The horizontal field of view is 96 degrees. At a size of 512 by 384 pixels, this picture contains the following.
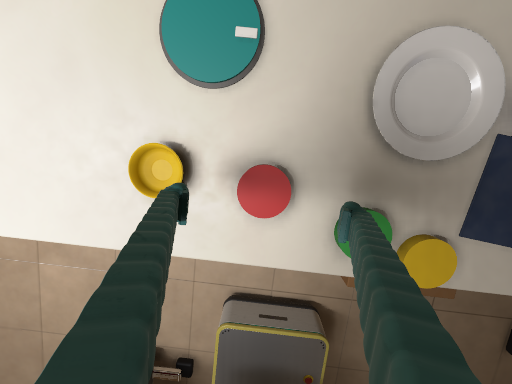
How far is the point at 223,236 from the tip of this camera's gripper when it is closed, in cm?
19.6

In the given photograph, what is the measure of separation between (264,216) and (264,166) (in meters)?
0.093

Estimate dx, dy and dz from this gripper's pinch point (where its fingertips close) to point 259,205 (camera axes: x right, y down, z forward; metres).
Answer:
(-0.003, 0.002, 0.129)

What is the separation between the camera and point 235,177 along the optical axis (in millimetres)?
450

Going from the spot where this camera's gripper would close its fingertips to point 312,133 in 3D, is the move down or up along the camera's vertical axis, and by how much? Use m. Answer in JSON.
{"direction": "up", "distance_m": 0.132}

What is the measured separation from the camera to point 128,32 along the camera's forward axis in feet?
1.356

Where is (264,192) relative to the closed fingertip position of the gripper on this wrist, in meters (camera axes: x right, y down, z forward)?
(0.006, -0.022, 0.124)

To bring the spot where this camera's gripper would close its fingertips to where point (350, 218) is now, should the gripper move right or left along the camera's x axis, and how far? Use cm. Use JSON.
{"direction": "right", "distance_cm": 9.5}

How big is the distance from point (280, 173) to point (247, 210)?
92 mm

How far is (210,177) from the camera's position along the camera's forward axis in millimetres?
451

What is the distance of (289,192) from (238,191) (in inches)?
3.69

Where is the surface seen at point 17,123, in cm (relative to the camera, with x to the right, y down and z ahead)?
(-45.8, -13.2, 44.6)

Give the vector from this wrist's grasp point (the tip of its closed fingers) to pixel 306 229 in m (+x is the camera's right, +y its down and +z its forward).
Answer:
(0.091, 0.052, 0.160)

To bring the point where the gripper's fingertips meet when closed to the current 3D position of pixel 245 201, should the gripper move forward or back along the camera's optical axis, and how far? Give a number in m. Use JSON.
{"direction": "forward", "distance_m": 0.128}

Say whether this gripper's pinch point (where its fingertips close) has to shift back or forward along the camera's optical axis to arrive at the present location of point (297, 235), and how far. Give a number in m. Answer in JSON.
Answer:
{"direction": "forward", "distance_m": 0.163}

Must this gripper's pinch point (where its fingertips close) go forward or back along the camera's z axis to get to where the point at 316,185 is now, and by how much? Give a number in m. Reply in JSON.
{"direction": "forward", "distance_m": 0.145}

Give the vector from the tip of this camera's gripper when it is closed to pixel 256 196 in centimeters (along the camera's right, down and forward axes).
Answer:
(-0.9, -1.5, 12.6)

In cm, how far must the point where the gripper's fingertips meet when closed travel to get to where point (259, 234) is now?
17.6

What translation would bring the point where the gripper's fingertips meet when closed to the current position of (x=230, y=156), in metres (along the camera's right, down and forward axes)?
(-0.058, -0.091, 0.141)

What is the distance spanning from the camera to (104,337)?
0.063 metres
